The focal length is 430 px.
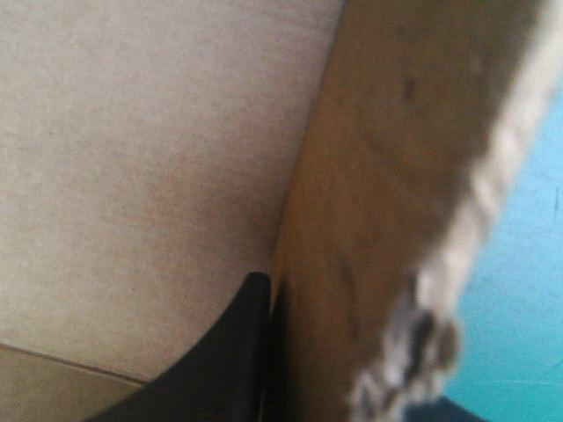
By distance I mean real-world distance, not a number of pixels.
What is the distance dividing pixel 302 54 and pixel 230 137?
0.036 metres

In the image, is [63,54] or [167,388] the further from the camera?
[63,54]

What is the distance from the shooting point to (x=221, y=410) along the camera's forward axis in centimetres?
6.1

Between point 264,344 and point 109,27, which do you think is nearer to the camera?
point 264,344

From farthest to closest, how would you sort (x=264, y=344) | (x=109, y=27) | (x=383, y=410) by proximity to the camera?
(x=109, y=27) > (x=264, y=344) > (x=383, y=410)

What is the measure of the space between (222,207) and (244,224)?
0.011 m

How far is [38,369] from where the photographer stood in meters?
0.185

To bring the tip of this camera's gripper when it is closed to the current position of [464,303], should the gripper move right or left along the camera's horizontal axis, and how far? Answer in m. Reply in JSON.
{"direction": "right", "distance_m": 0.067}

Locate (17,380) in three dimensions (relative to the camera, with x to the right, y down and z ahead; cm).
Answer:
(-11.2, 8.1, 18.6)

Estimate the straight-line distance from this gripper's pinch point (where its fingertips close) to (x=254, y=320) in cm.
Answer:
3.1

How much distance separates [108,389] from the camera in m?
0.184

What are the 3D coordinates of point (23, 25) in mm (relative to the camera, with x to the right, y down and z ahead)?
(-84, -54, 144)

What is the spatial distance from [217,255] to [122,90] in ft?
0.221

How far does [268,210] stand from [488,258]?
0.263 ft

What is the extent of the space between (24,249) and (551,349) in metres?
0.204

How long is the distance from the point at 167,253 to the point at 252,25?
0.088 m

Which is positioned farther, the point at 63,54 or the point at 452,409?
the point at 63,54

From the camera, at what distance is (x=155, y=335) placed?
0.176m

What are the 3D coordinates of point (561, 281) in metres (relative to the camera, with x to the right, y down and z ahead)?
(0.100, 0.033, 0.156)

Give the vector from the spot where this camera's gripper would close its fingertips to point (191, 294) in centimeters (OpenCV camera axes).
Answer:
(-3.6, 0.8, 4.7)

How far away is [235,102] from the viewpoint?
0.146m

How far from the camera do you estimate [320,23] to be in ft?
0.447

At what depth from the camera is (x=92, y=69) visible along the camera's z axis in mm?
147

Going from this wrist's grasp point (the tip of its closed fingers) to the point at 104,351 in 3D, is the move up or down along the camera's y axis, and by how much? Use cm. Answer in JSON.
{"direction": "down", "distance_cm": 3.4}

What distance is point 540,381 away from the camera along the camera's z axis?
0.169 metres

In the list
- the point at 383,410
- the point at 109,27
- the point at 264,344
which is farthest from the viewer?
the point at 109,27

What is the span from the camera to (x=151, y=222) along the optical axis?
0.531ft
